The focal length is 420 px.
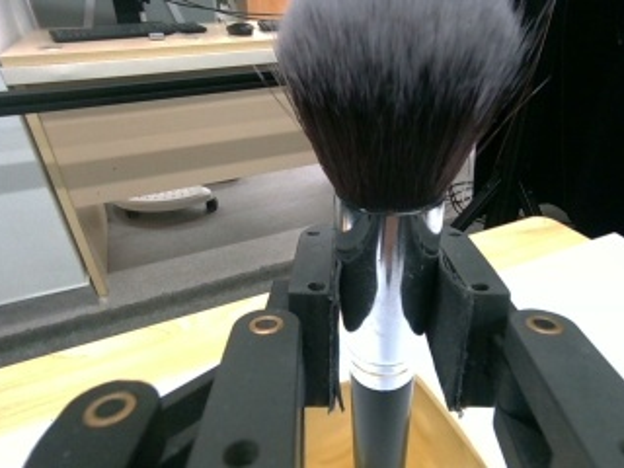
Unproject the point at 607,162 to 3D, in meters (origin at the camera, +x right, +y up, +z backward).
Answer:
(0.933, 0.225, -1.271)

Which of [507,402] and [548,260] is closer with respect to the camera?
[507,402]

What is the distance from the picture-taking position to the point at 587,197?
1.36 m

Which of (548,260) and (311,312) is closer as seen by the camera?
(311,312)

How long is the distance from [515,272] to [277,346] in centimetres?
43.4

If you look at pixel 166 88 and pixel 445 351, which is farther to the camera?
pixel 166 88

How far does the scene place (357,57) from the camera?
0.07 meters

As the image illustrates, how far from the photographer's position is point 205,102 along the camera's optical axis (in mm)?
1275

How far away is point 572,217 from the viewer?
1442 mm

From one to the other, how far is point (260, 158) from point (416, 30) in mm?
1401

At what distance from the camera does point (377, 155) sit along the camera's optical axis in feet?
0.24

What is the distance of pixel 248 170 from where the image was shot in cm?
144.3

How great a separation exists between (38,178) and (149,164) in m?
0.29

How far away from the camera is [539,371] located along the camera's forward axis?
0.06m

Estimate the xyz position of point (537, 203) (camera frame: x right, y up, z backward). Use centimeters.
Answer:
(81.1, 10.9, -146.9)

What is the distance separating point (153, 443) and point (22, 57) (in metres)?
1.29

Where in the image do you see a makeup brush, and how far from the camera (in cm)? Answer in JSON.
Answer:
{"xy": [383, 293], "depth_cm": 8.8}

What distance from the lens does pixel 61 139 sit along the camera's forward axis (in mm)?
1193
